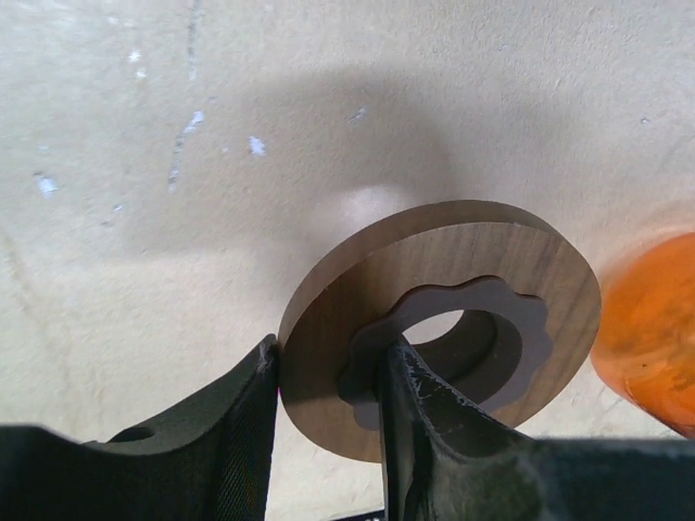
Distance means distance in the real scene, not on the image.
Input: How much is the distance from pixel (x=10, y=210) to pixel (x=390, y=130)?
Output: 13.4 centimetres
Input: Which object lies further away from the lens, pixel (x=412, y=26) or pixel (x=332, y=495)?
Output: pixel (x=332, y=495)
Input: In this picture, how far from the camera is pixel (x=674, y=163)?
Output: 19.5 centimetres
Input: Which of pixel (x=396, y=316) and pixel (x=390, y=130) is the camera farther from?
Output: pixel (x=390, y=130)
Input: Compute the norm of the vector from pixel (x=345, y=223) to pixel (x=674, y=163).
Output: 14.5 centimetres
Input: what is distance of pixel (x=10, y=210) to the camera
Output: 16.1 centimetres
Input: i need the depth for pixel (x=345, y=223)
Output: 18.4 centimetres
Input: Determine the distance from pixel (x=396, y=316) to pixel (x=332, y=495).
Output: 19.2 centimetres
